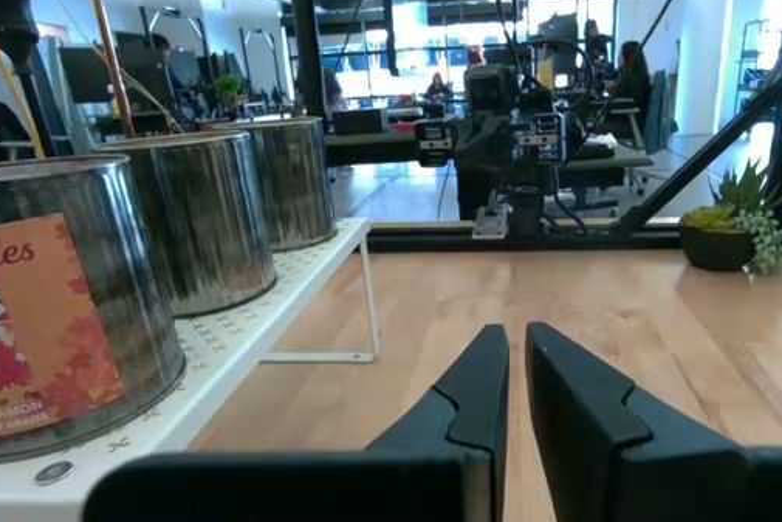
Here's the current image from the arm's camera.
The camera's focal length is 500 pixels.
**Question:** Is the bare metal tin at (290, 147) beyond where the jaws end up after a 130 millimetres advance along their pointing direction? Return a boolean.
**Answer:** True

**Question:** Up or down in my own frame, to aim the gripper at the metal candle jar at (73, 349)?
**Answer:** down

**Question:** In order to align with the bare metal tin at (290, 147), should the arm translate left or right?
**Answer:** left

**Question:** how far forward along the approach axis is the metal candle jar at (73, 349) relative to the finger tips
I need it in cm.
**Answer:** 4.2

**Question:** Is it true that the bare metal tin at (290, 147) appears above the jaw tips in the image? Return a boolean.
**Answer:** True

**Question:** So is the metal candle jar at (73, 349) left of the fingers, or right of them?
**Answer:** left

